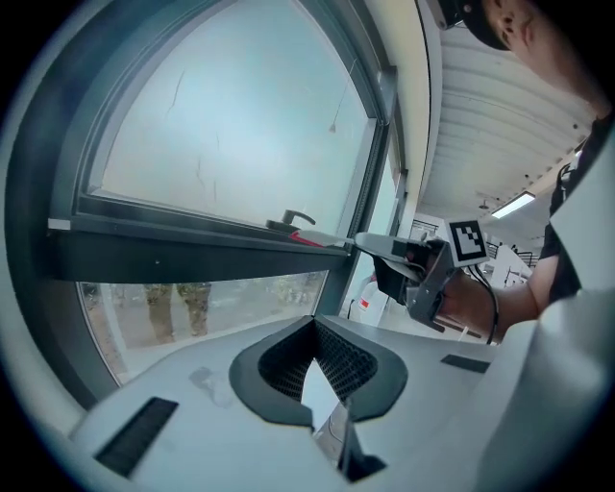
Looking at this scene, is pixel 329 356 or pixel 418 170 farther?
pixel 418 170

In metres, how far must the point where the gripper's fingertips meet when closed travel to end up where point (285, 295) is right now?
0.50

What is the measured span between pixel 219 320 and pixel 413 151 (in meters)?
2.56

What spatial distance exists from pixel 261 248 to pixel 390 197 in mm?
1932

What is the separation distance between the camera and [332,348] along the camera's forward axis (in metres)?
0.08

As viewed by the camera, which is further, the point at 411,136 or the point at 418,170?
the point at 418,170

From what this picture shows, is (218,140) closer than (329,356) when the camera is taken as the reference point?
No

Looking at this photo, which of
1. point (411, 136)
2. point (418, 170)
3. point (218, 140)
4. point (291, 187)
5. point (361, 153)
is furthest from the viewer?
point (418, 170)

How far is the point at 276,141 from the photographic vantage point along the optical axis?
12.06 inches

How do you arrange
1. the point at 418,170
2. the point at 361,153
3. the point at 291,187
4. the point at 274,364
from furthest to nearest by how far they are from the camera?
1. the point at 418,170
2. the point at 361,153
3. the point at 291,187
4. the point at 274,364

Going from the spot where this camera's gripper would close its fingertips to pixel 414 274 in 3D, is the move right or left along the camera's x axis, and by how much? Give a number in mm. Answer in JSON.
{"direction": "right", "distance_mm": 133}

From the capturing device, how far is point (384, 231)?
203.5cm

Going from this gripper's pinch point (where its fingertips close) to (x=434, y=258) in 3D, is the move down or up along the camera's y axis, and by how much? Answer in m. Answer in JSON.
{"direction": "up", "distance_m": 0.036}

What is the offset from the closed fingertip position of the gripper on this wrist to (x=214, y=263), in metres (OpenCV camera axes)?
(-0.169, -0.022, 0.110)

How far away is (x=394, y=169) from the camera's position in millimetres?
1662

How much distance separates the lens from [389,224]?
7.055ft

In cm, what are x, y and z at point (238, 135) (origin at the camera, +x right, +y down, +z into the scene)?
(-14.3, -22.5, 23.5)

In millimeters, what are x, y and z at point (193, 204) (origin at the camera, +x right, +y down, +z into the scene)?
(-209, -75, 217)

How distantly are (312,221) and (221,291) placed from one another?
0.34 meters

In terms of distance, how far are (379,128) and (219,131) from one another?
822mm

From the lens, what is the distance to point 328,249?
1.761 ft

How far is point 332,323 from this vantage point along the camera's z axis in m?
0.09

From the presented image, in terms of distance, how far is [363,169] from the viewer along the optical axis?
663 millimetres

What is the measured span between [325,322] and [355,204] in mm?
676

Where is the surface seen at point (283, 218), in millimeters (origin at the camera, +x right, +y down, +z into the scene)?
(-69, -73, 382)

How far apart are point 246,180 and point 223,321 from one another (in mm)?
395

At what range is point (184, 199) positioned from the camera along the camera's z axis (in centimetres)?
20.1
